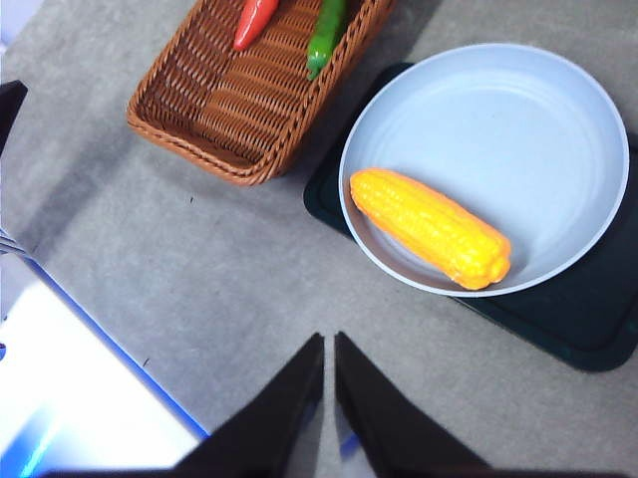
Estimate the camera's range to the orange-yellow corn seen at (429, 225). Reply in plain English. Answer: Its depth is about 30.6 cm.
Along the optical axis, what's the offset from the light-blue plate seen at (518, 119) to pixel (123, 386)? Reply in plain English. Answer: 5.6 cm farther.
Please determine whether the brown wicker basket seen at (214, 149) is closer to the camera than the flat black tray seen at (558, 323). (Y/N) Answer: N
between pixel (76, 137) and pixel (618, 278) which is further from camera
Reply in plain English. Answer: Pixel (76, 137) is further.
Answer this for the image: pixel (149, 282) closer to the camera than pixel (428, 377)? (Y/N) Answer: N
